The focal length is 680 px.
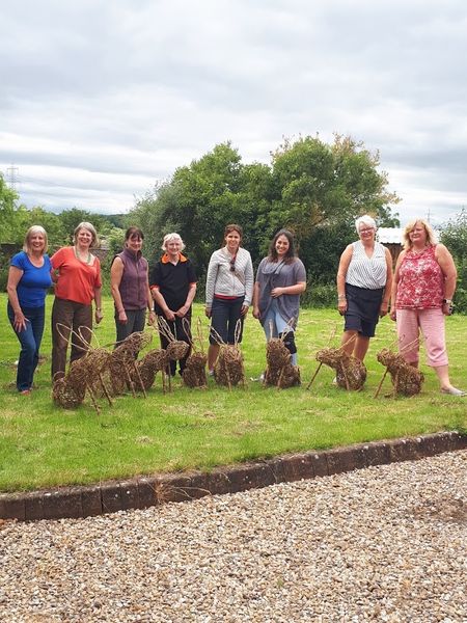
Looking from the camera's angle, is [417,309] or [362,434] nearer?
[362,434]

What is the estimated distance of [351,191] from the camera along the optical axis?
27.9 meters

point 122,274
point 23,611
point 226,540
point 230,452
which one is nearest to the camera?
point 23,611

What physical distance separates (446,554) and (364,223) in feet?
14.6

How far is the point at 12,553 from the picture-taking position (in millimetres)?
3754

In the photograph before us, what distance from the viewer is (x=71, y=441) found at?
17.9 ft

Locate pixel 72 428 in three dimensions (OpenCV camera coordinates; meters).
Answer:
(-1.39, 1.01, 5.86)

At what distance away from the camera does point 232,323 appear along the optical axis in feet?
26.3

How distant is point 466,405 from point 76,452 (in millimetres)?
4007

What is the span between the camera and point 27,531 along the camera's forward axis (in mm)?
4082

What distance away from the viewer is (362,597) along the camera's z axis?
3314 millimetres

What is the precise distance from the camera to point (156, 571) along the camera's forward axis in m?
3.54

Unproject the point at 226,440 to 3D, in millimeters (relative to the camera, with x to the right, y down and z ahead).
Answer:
(-55, 1055, 5539)

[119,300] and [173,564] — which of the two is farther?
[119,300]

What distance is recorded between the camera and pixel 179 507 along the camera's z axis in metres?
4.49

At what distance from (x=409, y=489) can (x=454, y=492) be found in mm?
311

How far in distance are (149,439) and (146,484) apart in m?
0.99

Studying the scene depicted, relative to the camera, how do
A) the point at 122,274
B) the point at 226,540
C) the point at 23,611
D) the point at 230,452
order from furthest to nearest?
the point at 122,274, the point at 230,452, the point at 226,540, the point at 23,611

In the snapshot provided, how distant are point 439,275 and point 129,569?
4.97 metres

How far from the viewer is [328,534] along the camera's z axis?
13.3ft

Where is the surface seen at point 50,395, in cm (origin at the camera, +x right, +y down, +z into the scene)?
(-191, 87, 707)

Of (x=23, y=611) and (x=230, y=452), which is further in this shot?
(x=230, y=452)

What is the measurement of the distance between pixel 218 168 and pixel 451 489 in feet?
90.0
